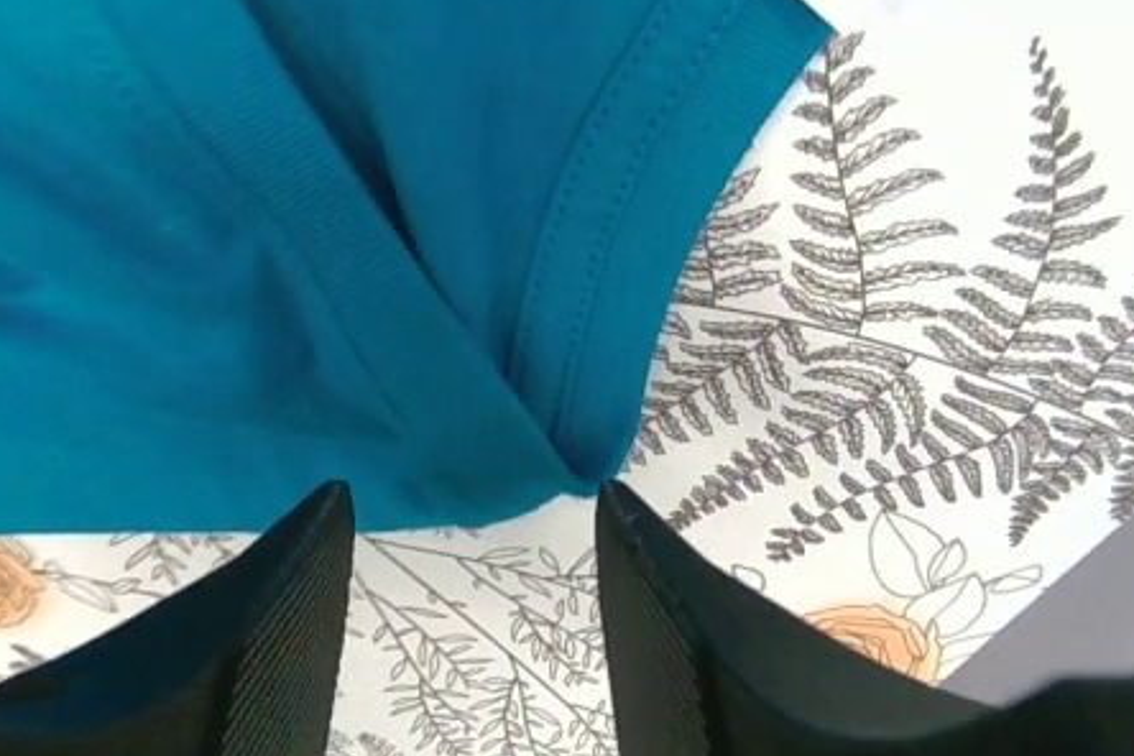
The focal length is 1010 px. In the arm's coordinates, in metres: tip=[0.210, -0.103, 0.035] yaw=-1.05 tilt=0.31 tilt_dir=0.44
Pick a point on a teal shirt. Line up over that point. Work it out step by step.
Teal shirt: pixel (185, 134)
Spot straight below the gripper: (468, 458)
Gap right in the picture ~ -0.037 m
Gap up in the picture ~ 0.050 m
Picture right, in the arm's axes = (cos(yaw), sin(yaw)) = (cos(-1.05), sin(-1.05)) = (0.498, -0.867)
Picture up, in the arm's axes = (-sin(yaw), cos(yaw)) = (0.867, 0.498)
Move = gap right * picture right + gap up * picture up = -0.037 * (0.498, -0.867) + 0.050 * (0.867, 0.498) = (0.025, 0.057) m
New position = tip + move = (0.210, -0.103) + (0.025, 0.057) = (0.235, -0.046) m
Distance to move = sqrt(0.025**2 + 0.057**2) = 0.062 m
Already lined up (within 0.02 m)? 0.062 >= 0.02, so no
